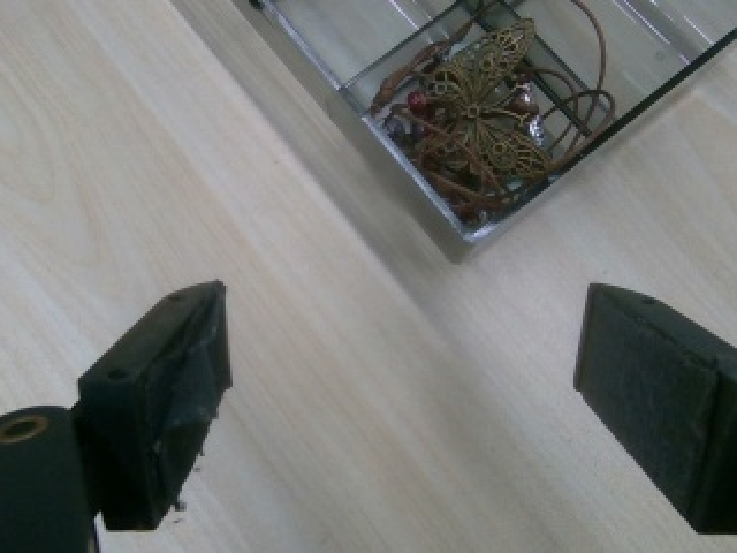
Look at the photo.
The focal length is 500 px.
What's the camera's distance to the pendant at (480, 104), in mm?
155 millimetres from the camera.

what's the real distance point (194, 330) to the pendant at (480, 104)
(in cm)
That's roughly 11.4 centimetres.

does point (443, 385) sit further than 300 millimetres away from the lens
no

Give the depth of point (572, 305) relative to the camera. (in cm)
Approximately 16.3 centimetres.

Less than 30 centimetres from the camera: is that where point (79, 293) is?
yes

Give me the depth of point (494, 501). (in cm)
It's about 15.4 centimetres away.

